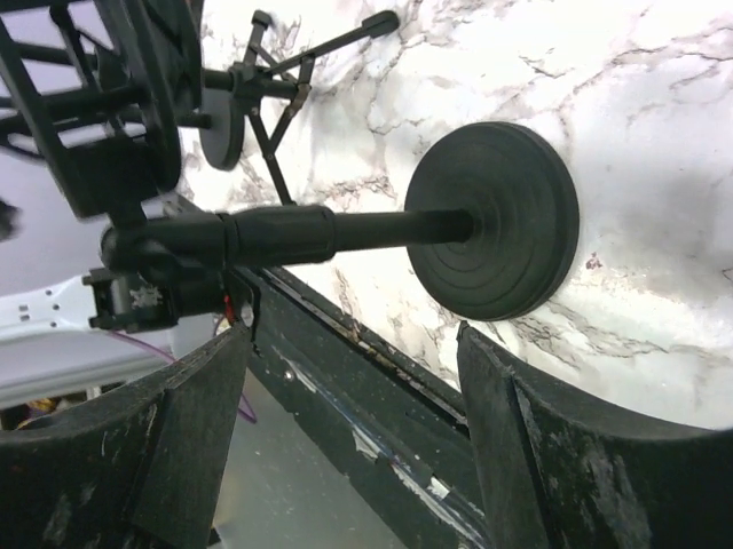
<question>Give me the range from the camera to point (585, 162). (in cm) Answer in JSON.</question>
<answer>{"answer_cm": 21}</answer>
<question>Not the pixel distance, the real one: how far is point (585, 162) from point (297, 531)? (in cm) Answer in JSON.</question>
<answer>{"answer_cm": 49}</answer>
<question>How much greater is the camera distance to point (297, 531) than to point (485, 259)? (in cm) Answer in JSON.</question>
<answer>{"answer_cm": 27}</answer>
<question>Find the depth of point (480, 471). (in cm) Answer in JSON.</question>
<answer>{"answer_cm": 12}</answer>
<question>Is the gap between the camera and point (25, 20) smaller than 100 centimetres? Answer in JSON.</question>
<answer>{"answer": true}</answer>
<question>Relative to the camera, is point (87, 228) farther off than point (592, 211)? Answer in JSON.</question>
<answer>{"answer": true}</answer>
